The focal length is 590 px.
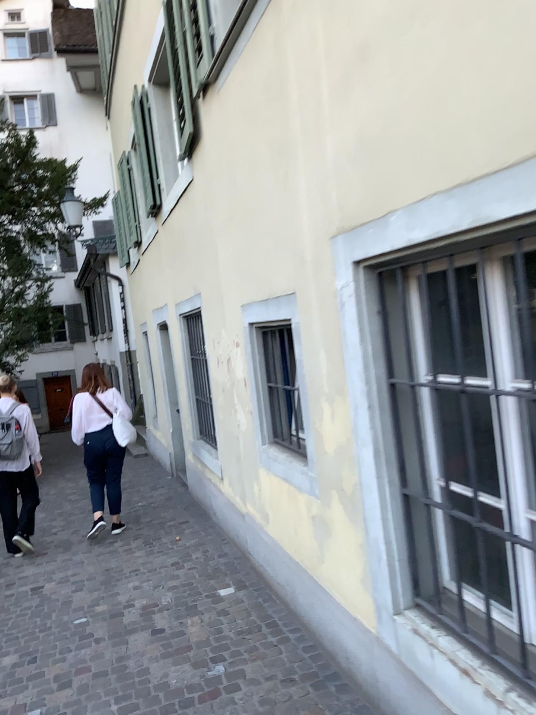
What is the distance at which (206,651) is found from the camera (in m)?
3.14

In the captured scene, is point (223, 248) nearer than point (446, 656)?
No

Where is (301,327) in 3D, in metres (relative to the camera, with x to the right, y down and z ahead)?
(0.16, -0.11, 2.82)

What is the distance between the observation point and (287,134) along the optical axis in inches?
107

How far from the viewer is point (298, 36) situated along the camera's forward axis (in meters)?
2.47

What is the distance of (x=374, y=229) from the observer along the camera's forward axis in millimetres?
2031

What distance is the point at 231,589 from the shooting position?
393 cm

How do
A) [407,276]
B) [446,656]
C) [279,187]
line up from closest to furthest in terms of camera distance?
[446,656] → [407,276] → [279,187]

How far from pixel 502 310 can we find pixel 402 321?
1.68ft

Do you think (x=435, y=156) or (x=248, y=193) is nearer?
(x=435, y=156)

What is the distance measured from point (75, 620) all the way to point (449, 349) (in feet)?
10.0

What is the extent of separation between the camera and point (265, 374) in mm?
3752

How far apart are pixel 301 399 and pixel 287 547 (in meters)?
1.06

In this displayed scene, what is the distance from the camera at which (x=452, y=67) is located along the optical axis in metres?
1.53

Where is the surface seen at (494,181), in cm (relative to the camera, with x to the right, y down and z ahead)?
(56, -41, 146)

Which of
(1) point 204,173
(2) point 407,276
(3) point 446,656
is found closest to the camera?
(3) point 446,656

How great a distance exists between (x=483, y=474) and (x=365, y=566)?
27.8 inches

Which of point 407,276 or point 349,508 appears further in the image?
point 349,508

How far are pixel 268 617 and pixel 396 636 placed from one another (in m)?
1.37

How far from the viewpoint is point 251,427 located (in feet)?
13.2

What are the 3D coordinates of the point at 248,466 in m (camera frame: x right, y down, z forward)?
(-0.13, 0.82, 4.18)

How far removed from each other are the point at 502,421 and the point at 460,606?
763 millimetres

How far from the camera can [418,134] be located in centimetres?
171
